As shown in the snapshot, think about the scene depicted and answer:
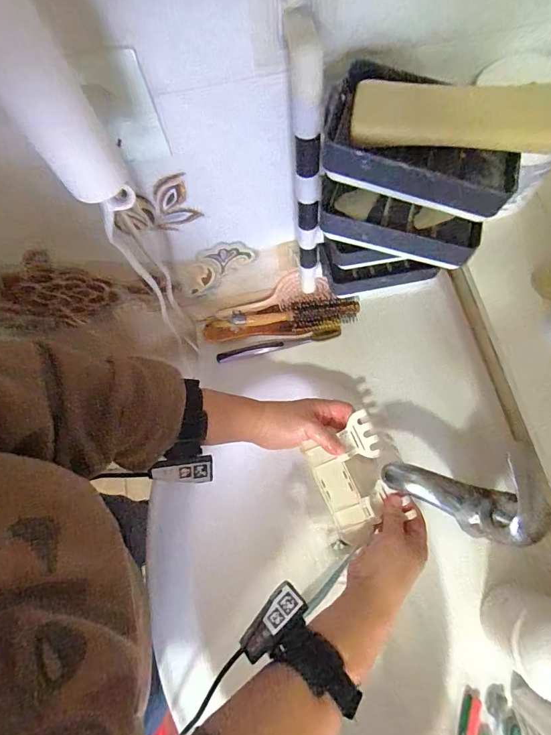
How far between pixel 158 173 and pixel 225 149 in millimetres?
60

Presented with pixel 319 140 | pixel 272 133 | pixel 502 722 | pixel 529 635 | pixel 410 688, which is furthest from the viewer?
pixel 410 688

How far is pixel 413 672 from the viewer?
0.467m

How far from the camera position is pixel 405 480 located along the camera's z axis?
1.312ft

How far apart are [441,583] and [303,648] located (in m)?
0.246

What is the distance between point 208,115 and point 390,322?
0.353m

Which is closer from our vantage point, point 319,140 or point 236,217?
point 319,140

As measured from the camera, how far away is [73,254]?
411 millimetres

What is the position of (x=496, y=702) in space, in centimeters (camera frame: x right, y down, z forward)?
(23.0, 34.8, 40.7)

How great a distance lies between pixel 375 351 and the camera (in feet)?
1.782

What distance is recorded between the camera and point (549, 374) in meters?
0.354

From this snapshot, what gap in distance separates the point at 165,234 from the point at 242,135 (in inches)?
5.29

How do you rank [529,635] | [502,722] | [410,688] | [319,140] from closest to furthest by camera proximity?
[319,140]
[529,635]
[502,722]
[410,688]

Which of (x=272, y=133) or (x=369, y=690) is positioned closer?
(x=272, y=133)

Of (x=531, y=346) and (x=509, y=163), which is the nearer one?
(x=509, y=163)

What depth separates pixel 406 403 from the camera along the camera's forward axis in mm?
518

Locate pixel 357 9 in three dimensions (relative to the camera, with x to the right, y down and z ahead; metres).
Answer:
(0.052, -0.222, 0.242)

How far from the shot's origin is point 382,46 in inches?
10.60

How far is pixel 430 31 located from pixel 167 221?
25.8cm

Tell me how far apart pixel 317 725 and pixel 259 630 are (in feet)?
0.257

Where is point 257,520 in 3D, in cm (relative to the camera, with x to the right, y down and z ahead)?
(-2.6, 22.4, 58.2)

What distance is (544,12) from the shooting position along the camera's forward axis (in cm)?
25.9

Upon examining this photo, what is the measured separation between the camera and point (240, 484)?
1.931 feet
